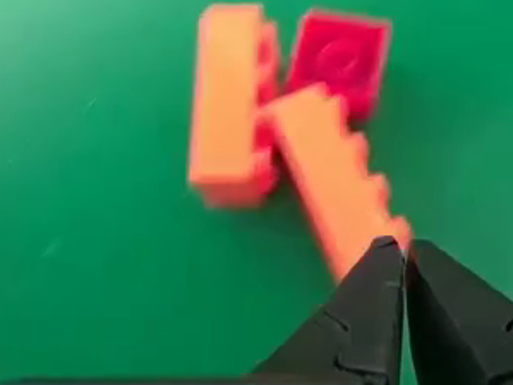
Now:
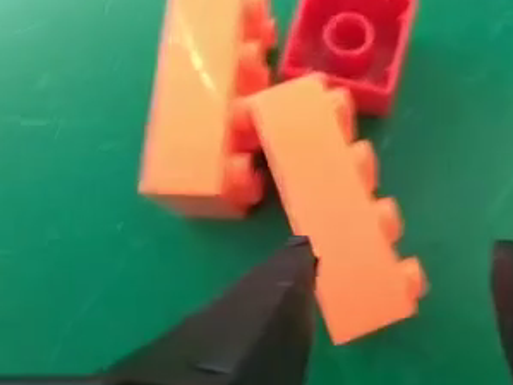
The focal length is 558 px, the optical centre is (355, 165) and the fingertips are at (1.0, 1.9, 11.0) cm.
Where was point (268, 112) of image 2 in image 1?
[285, 114]
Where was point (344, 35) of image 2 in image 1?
[334, 57]
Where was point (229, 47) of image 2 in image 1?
[250, 67]
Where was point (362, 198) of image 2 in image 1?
[359, 177]
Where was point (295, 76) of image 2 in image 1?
[303, 86]
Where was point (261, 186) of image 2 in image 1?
[277, 176]
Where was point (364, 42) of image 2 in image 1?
[351, 61]
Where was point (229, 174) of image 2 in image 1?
[255, 166]
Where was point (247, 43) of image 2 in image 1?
[263, 65]
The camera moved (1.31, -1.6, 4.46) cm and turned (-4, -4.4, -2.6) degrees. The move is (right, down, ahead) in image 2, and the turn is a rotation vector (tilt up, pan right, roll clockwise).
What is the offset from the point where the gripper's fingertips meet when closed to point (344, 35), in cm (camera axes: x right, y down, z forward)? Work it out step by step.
In image 1: (334, 57)
Lens distortion: small
Without the rotation = (334, 57) rotated by (4, 4.4, 2.6) degrees = (383, 16)
Parallax in x = 383 - 344 = 39 px
Pixels from centre = 383 - 355 = 28 px
Depth = (focal length × move right - pixels from centre × move ahead) / parallax = (558 × 1.31 - 28 × 4.46) / 39 = (730.98 - 124.88) / 39 = 606.1 / 39 = 15.5 cm
Right of the camera = (x - centre x) × depth / focal length = (344 - 355) × 15.5 / 558 = -0.3 cm
Down from the camera = (y - centre y) × depth / focal length = (35 - 165) × 15.5 / 558 = -3.6 cm
From the fingertips = (right, down, depth) - fingertips = (-0.3, -3.6, 15.5) - (1.0, 1.9, 11.0) = (-1.3, -5.5, 4.5) cm
If I closed now, would that point be between the fingertips? no
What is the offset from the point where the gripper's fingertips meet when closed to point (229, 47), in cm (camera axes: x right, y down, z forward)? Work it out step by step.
In image 1: (250, 67)
Lens distortion: small
Without the rotation = (250, 67) rotated by (4, 4.4, 2.6) degrees = (298, 24)
Parallax in x = 298 - 229 = 69 px
Pixels from centre = 298 - 355 = -57 px
Depth = (focal length × move right - pixels from centre × move ahead) / parallax = (558 × 1.31 - (-57) × 4.46) / 69 = (730.98 - (-254.22)) / 69 = 985.2 / 69 = 14.3 cm
Right of the camera = (x - centre x) × depth / focal length = (229 - 355) × 14.3 / 558 = -3.2 cm
Down from the camera = (y - centre y) × depth / focal length = (47 - 165) × 14.3 / 558 = -3.0 cm
From the fingertips = (right, down, depth) - fingertips = (-3.2, -3.0, 14.3) - (1.0, 1.9, 11.0) = (-4.2, -4.9, 3.3) cm
If I closed now, would that point be between the fingertips? no
